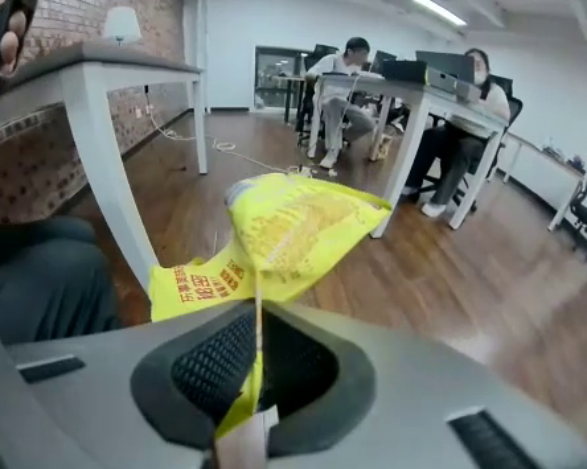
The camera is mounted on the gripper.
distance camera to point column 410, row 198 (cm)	148.8
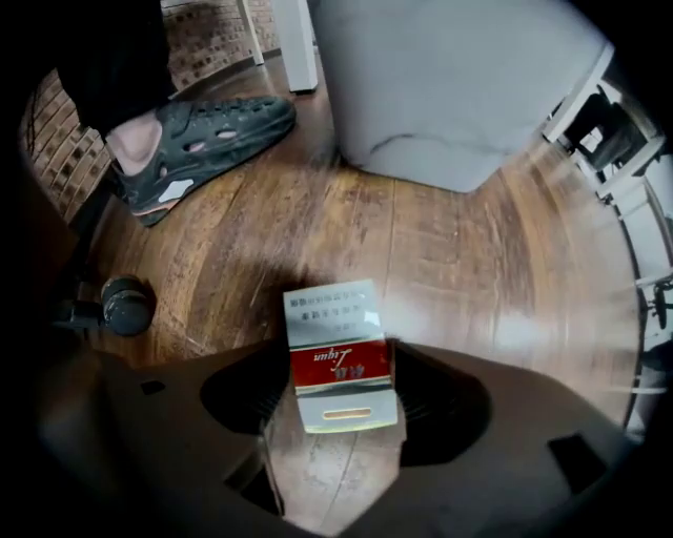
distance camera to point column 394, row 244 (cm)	11.2
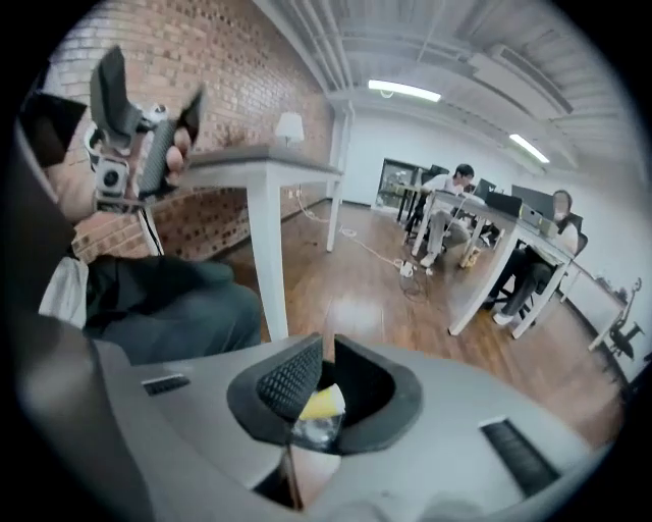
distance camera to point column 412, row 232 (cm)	220.5
